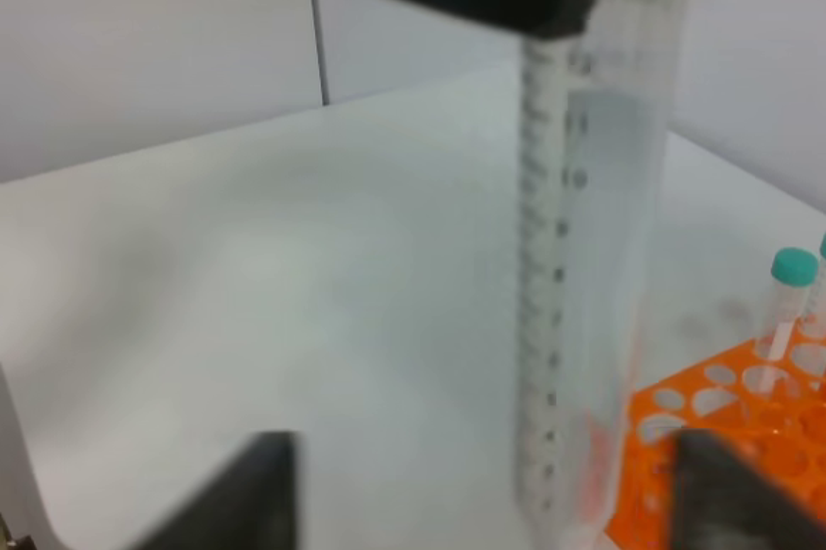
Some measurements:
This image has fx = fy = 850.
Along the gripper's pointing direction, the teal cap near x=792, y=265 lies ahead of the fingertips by 304 mm.
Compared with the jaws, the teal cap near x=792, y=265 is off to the right.
